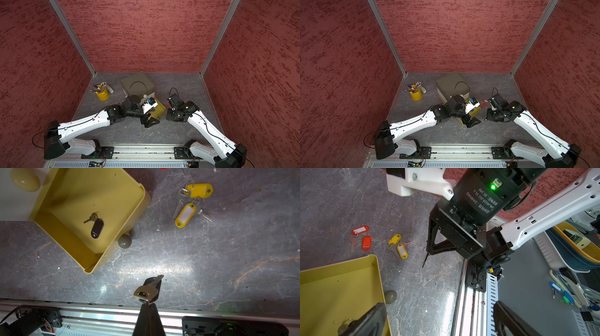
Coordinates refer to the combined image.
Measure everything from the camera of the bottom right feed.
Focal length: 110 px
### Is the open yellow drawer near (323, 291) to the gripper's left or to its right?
Left

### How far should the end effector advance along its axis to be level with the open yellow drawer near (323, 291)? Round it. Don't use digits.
Twelve centimetres

